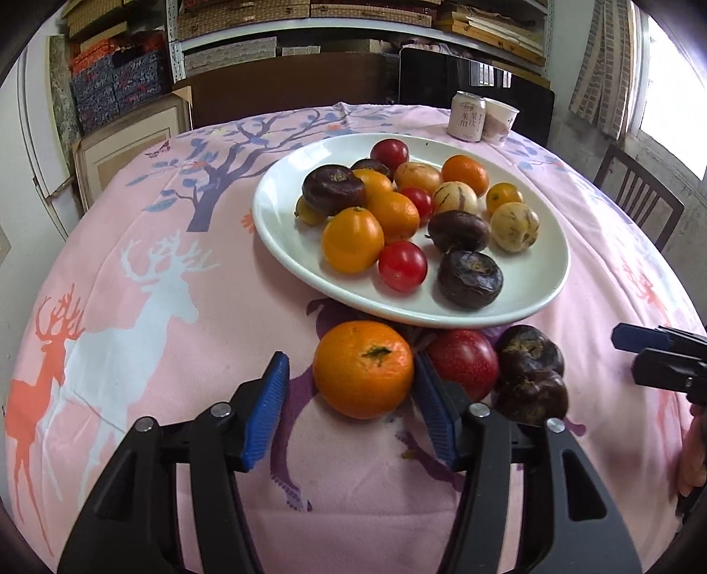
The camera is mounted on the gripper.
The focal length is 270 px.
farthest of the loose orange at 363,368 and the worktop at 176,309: the worktop
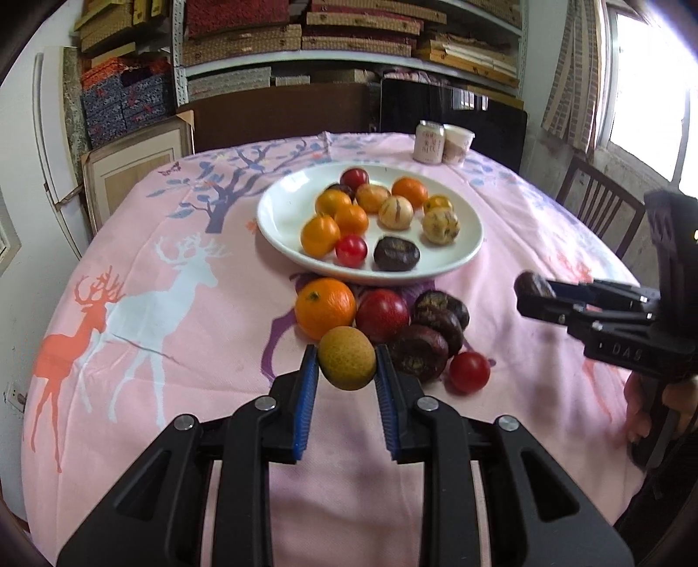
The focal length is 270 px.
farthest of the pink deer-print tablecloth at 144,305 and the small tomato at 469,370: the pink deer-print tablecloth
